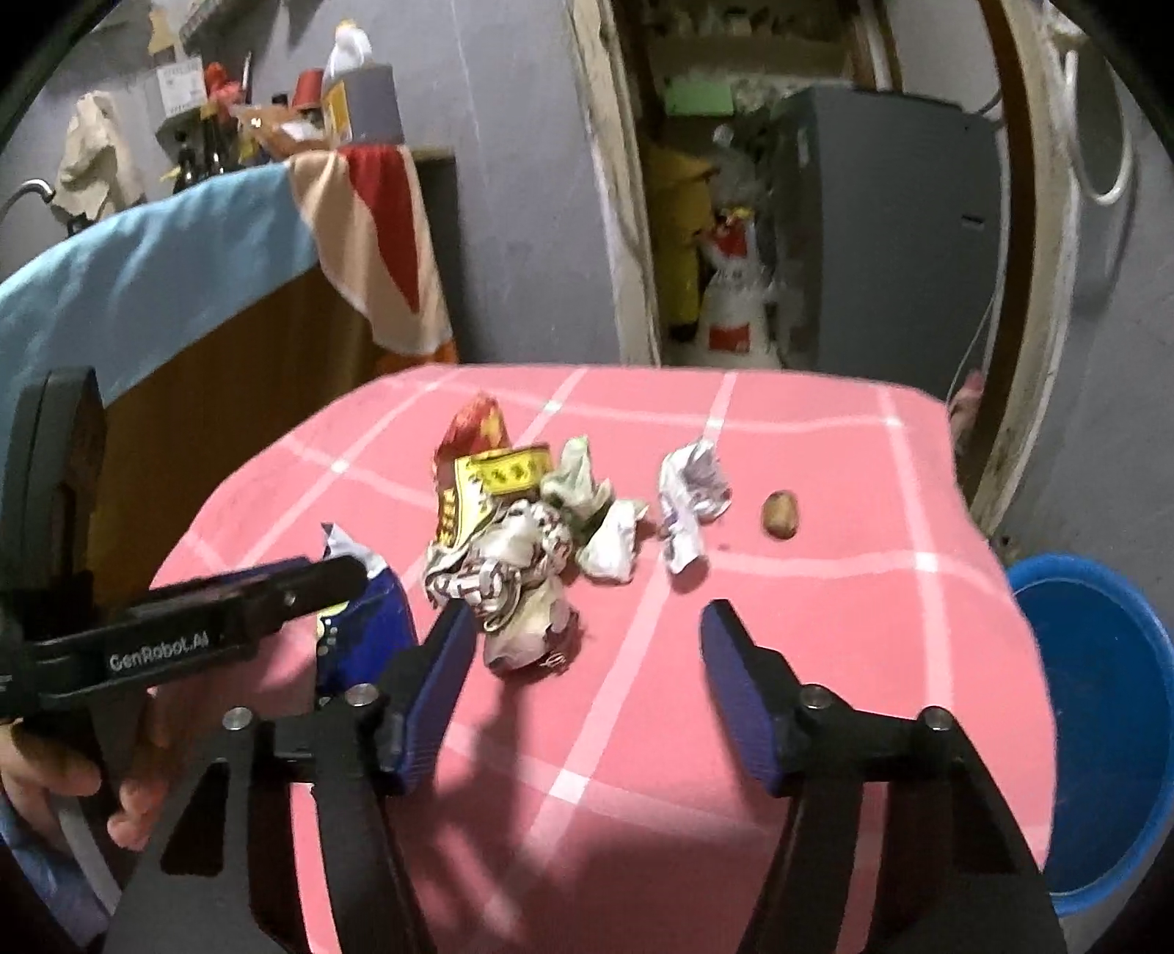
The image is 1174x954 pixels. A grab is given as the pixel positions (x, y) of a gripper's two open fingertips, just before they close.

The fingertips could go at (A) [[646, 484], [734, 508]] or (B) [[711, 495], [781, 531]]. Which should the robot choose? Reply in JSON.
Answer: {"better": "A", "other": "finger_hits_object"}

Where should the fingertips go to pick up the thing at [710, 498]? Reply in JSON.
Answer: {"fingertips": [[625, 497], [754, 507]]}

